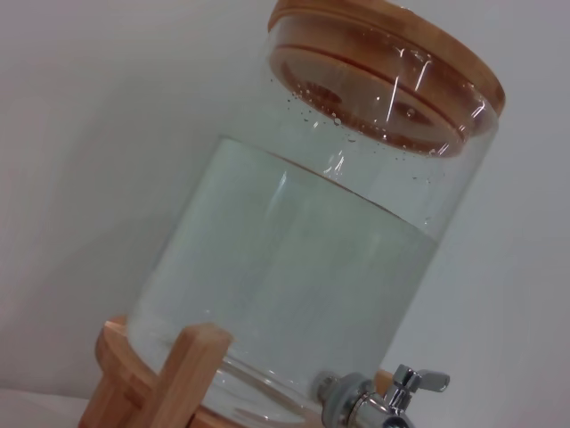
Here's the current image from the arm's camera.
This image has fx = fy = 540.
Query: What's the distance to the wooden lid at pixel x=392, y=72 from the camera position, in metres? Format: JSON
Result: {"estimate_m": 0.270}
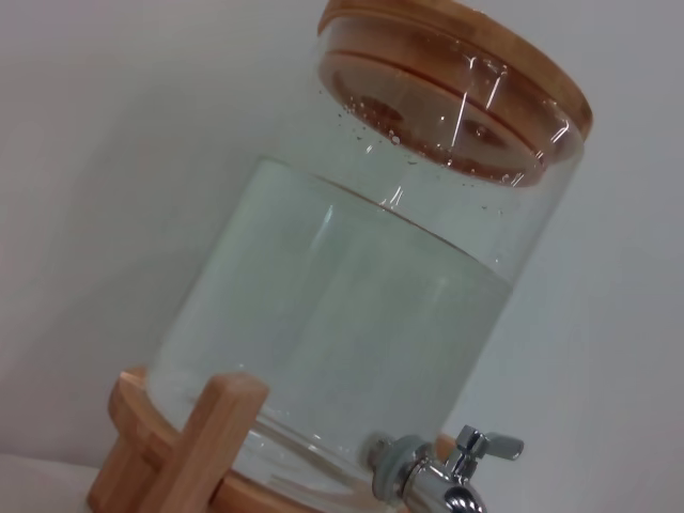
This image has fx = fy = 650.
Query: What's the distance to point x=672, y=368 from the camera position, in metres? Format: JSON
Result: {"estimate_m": 0.742}
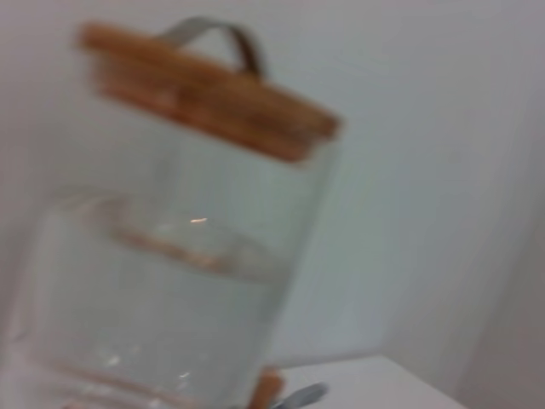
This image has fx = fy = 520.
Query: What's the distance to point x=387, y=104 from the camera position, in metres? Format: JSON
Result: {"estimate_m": 0.585}
